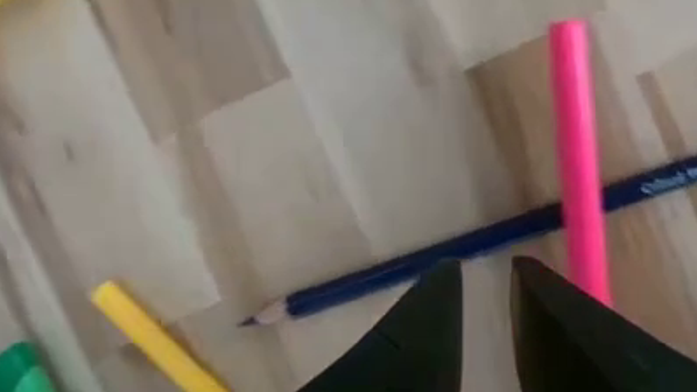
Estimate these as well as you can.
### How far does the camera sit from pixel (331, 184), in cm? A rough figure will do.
About 16 centimetres

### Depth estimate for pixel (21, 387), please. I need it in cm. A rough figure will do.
About 17 centimetres

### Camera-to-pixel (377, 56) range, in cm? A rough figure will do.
About 16 centimetres

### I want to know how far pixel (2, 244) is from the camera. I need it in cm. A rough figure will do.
About 18 centimetres

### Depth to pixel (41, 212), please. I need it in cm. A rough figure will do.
About 18 centimetres

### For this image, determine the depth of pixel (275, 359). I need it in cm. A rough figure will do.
About 17 centimetres

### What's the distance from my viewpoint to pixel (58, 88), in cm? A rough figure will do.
About 17 centimetres

